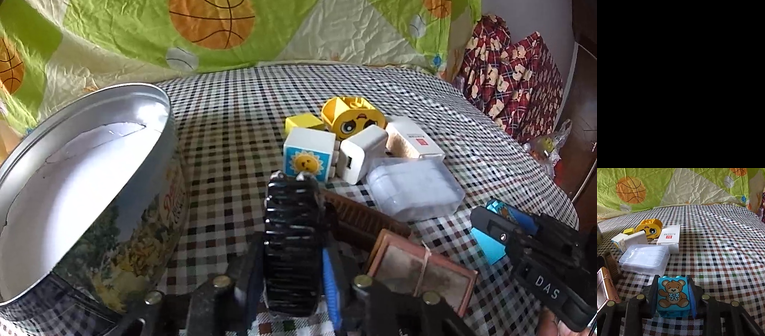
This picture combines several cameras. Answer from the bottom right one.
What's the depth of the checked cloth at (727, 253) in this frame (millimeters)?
About 179 millimeters from the camera.
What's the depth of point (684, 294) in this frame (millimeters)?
About 91 millimeters from the camera.
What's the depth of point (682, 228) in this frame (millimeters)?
About 269 millimeters from the camera.
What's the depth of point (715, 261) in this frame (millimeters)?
About 167 millimeters from the camera.
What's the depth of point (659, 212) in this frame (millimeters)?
About 395 millimeters from the camera.
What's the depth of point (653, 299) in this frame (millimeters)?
About 77 millimeters from the camera.
